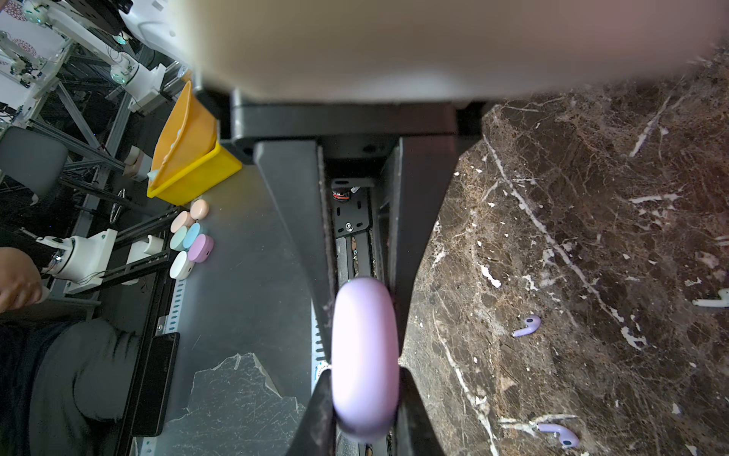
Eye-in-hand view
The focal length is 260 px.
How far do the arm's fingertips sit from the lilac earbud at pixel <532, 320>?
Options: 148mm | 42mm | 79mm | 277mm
277mm
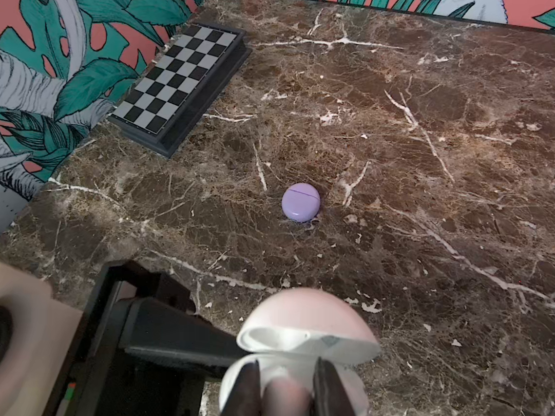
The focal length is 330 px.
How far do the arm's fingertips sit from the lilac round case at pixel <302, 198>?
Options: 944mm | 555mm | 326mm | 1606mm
326mm
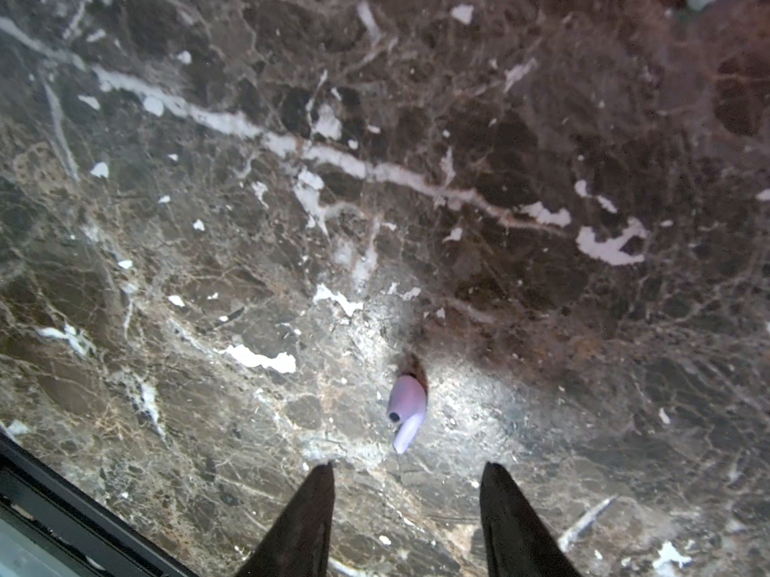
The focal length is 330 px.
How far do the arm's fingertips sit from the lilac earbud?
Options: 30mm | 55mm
30mm
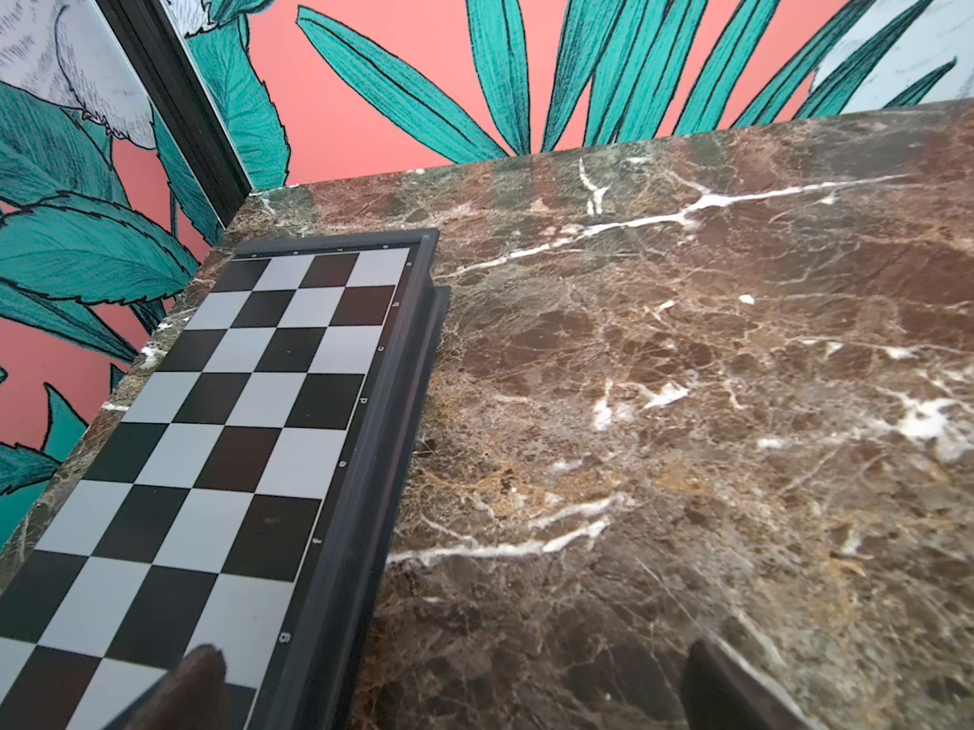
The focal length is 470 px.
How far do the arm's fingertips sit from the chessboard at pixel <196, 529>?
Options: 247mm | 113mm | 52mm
113mm
